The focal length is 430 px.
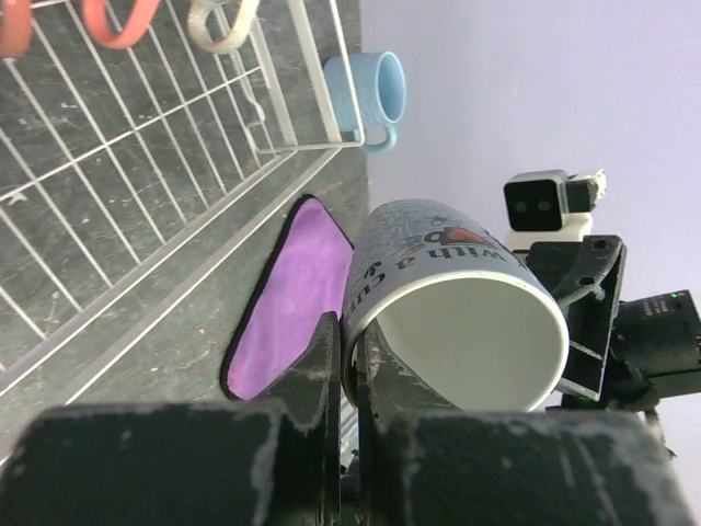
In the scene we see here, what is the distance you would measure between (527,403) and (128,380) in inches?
13.53

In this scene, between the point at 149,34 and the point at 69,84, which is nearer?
the point at 69,84

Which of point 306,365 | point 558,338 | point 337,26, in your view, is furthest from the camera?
point 337,26

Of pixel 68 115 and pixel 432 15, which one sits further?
pixel 432 15

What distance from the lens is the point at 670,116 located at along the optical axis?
54.4 cm

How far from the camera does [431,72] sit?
67.6 centimetres

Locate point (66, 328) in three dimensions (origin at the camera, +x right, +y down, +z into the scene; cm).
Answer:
(-22.0, 5.0, 31.9)

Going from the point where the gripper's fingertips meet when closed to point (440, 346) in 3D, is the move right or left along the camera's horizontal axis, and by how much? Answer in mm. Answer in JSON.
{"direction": "right", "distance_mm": 36}

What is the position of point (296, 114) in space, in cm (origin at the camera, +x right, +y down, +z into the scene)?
(-7.7, -18.6, 53.8)

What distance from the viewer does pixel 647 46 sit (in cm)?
53.7

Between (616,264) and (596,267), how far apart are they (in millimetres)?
20

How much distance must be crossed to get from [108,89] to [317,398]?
0.358 m

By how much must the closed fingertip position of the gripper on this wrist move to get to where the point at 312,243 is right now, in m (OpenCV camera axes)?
(-0.057, -0.044, 0.425)

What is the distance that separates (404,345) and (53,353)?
0.283 metres

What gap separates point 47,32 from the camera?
296mm

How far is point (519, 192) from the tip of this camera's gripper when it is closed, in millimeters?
213

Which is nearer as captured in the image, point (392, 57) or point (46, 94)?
point (46, 94)

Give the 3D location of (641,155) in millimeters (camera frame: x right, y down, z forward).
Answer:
(383, -145, 570)

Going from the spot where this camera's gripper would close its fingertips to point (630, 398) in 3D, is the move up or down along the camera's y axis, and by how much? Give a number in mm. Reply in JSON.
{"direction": "down", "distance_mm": 82}

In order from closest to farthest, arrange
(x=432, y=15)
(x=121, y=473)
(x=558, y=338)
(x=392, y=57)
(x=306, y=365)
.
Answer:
(x=121, y=473)
(x=306, y=365)
(x=558, y=338)
(x=392, y=57)
(x=432, y=15)

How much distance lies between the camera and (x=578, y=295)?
0.794ft

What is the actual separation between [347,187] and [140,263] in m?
0.355

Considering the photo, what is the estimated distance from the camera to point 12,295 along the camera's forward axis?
0.946ft

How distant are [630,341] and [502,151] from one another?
42.0cm

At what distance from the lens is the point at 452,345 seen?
168 millimetres

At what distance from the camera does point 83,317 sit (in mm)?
329

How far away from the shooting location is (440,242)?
13.5 centimetres
